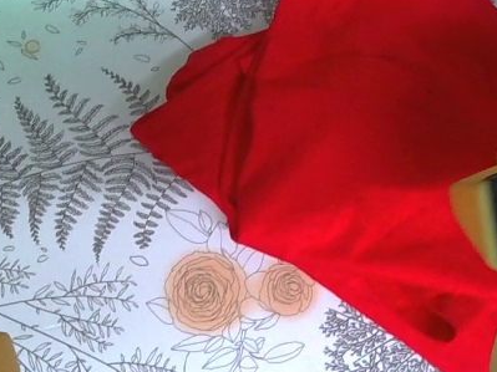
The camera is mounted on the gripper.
[INFO] the red t-shirt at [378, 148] ahead of fingertips along the gripper's axis: 159mm
[INFO] the red t-shirt sideways correction: 66mm right
